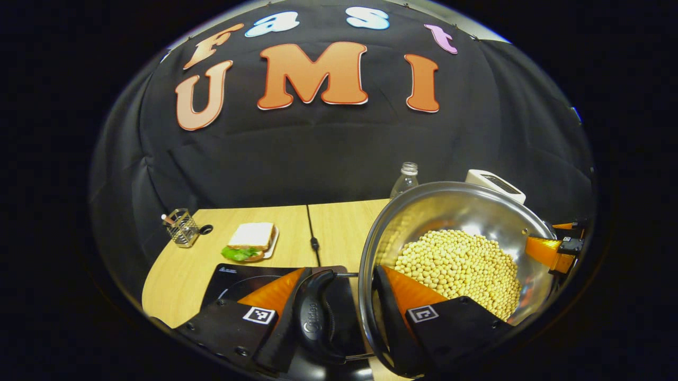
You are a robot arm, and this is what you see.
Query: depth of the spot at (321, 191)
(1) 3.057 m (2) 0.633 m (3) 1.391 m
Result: (2)
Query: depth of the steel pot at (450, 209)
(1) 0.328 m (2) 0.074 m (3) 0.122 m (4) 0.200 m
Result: (4)
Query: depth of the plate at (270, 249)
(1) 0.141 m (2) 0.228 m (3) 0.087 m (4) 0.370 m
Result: (4)
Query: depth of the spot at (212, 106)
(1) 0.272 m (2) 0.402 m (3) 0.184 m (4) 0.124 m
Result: (2)
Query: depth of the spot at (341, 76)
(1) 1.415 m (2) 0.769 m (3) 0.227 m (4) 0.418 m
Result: (4)
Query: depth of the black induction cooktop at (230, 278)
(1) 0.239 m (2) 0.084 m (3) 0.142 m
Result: (1)
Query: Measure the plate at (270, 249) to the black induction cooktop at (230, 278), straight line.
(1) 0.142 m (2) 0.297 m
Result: (1)
